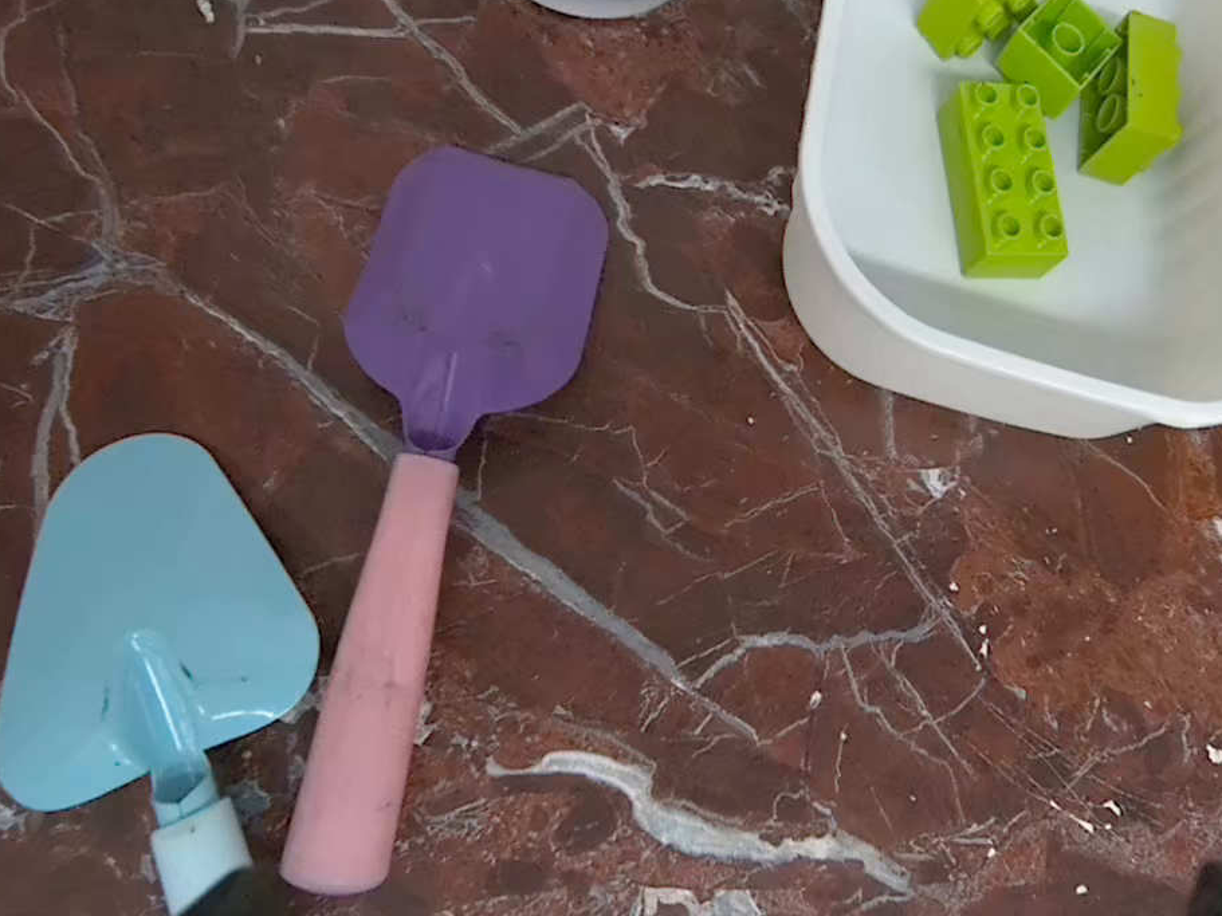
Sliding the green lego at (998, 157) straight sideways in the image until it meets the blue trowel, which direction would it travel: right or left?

Left.

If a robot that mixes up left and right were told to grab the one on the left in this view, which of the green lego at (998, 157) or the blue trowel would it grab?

The green lego.

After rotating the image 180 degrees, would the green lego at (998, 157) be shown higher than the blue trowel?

No.

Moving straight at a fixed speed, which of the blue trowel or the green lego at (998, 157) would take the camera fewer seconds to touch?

The blue trowel.

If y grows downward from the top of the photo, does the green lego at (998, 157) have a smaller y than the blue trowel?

Yes.

